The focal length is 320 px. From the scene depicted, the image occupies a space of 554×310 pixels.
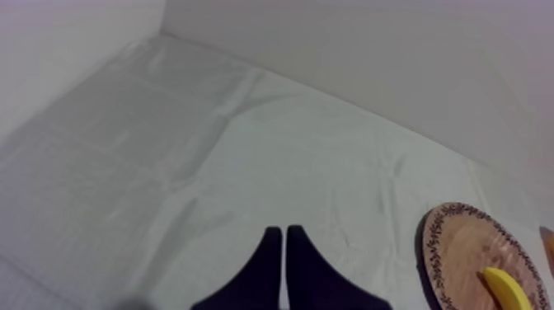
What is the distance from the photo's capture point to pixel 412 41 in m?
0.50

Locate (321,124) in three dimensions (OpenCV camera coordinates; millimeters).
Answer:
(73, -54, 513)

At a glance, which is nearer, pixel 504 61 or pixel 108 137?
pixel 108 137

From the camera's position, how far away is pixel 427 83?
53.5 centimetres

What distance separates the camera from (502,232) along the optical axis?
1.409ft

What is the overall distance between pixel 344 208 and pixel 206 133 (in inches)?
8.10

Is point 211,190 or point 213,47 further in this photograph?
point 213,47

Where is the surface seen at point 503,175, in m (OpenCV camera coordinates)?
(0.516, 0.040, 0.593)

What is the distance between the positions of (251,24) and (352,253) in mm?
432

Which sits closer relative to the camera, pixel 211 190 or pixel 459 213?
pixel 211 190

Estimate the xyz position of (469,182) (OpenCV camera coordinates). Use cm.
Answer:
(36.5, 4.7, 52.5)

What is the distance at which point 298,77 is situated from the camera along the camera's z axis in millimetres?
594

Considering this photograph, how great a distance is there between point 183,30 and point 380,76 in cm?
39.4

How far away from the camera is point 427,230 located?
0.38m

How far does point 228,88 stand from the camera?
0.51 metres

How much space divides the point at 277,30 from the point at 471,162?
18.78 inches

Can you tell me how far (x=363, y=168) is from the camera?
1.502 ft

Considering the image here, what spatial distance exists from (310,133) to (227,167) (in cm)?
15.4

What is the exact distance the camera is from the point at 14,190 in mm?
274

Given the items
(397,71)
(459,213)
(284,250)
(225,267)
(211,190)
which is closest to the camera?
(284,250)

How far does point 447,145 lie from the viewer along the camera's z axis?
59.4 centimetres

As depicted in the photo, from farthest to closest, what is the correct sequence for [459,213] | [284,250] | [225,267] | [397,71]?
[397,71]
[459,213]
[225,267]
[284,250]

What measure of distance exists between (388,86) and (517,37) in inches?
10.88
